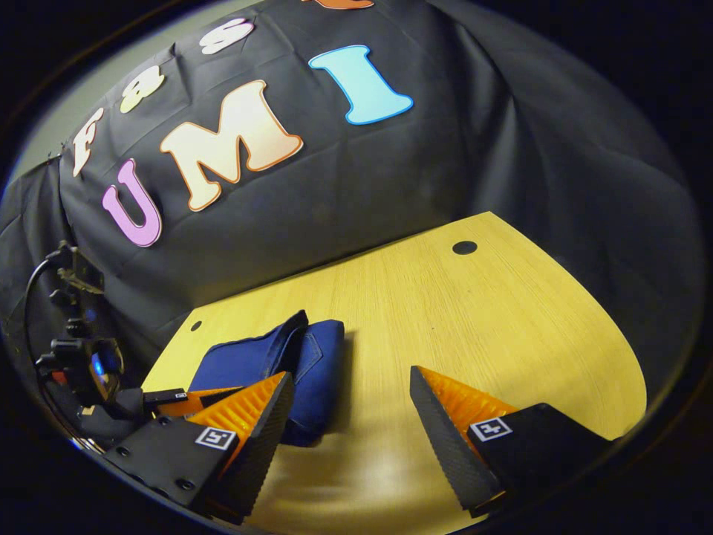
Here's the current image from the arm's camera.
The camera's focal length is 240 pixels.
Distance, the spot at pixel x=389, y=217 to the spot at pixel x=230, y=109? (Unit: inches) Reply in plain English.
A string stretched from the spot at pixel x=389, y=217 to the spot at pixel x=230, y=109 would measure 21.4 inches.

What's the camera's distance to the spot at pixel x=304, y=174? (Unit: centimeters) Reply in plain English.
Measured from the camera, the spot at pixel x=304, y=174 is 53.3 centimeters away.

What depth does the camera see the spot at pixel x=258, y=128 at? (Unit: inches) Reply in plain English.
The range from the camera to the spot at pixel x=258, y=128 is 17.8 inches.

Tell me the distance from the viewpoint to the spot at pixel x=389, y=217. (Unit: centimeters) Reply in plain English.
The distance from the camera to the spot at pixel x=389, y=217 is 61.4 centimeters.

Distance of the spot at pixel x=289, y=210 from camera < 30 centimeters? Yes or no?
no

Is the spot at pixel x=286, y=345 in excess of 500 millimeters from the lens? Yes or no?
no

